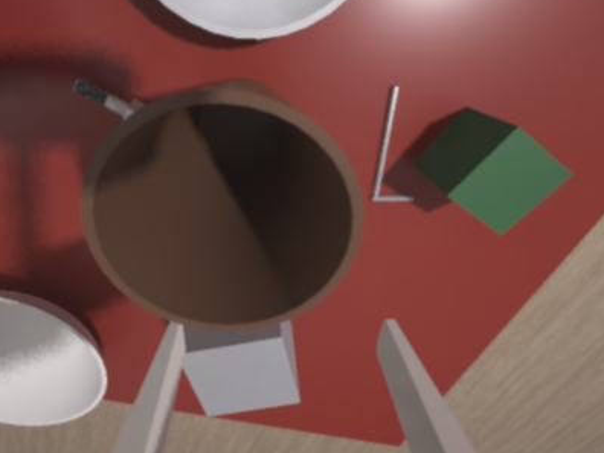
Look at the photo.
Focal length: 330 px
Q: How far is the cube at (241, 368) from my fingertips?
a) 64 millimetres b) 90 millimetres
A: b)
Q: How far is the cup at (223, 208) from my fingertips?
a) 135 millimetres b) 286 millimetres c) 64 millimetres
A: c)
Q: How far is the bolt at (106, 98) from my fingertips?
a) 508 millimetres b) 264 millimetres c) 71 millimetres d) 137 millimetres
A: d)
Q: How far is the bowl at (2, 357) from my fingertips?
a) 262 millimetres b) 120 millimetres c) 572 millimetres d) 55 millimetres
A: a)
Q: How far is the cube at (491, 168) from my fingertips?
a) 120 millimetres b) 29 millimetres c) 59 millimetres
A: a)
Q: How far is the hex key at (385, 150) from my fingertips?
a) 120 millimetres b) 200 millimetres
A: a)
